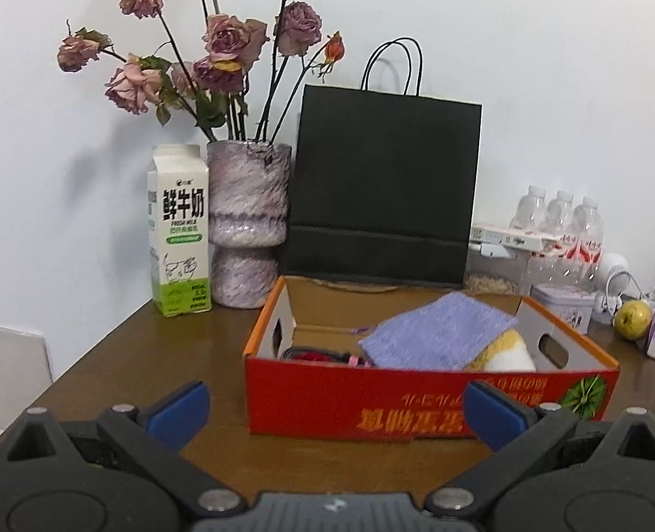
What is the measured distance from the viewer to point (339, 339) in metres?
0.49

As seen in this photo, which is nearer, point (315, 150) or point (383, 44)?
point (315, 150)

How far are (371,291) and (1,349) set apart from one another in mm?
906

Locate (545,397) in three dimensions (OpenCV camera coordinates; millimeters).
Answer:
(182, 108, 284)

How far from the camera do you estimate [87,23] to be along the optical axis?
0.57m

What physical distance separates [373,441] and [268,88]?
0.56 metres

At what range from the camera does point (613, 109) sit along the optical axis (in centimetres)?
60.1

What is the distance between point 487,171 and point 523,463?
2.158 feet

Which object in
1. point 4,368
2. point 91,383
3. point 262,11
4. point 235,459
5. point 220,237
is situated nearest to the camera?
point 235,459

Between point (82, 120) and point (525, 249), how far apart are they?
80.5 centimetres

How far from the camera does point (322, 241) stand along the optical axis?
0.56 meters

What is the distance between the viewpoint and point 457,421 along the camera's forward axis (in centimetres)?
29.0

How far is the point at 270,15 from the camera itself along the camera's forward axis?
0.58 metres

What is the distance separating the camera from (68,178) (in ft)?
2.13

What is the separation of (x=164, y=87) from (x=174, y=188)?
0.14 meters

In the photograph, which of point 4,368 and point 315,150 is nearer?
point 315,150

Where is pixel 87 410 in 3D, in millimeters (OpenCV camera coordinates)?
(-215, 126, 293)

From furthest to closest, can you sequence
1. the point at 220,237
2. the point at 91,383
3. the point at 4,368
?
the point at 4,368 > the point at 220,237 > the point at 91,383

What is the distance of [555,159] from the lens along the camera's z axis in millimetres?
632

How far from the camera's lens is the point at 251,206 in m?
0.53

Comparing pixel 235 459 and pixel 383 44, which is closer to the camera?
pixel 235 459

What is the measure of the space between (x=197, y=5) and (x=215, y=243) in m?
0.45

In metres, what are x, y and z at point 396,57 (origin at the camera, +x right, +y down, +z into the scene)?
(0.113, -0.352, 0.601)
